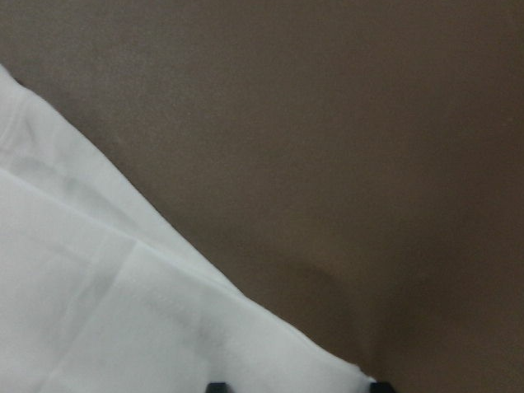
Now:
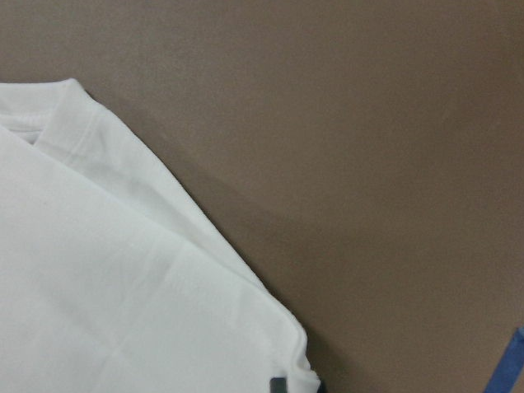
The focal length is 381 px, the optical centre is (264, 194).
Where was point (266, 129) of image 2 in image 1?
[238, 131]
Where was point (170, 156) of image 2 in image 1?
[125, 163]
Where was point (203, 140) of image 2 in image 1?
[164, 144]
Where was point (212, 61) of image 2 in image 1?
[177, 55]
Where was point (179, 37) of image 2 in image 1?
[139, 29]
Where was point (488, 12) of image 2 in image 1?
out of view
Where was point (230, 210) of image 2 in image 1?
[195, 226]
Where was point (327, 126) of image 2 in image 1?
[309, 127]
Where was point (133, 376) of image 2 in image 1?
out of view
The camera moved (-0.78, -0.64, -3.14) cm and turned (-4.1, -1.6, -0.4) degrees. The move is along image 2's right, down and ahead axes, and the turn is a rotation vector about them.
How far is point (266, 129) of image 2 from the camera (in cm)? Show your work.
In image 1: (238, 131)
Lens distortion: small
With the camera's turn undone = (238, 131) rotated by (4.1, 1.6, 0.4) degrees = (249, 103)
Disparity in y = 103 - 129 = -26 px
Pixels from centre = 103 - 194 = -91 px
Depth = (focal length * move down - pixels from centre * move ahead) / disparity = (381 * (-0.64) - (-91) * (-3.14)) / (-26) = (-243.84 - 285.74) / (-26) = -529.58 / (-26) = 20.4 cm
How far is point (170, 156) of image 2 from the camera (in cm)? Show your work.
In image 1: (125, 163)
Lens distortion: small
With the camera's turn undone = (125, 163) rotated by (4.1, 1.6, 0.4) degrees = (136, 135)
Disparity in x = 136 - 170 = -34 px
Pixels from centre = 136 - 264 = -128 px
Depth = (focal length * move right - pixels from centre * move ahead) / disparity = (381 * (-0.78) - (-128) * (-3.14)) / (-34) = (-297.18 - 401.92) / (-34) = -699.1 / (-34) = 20.6 cm
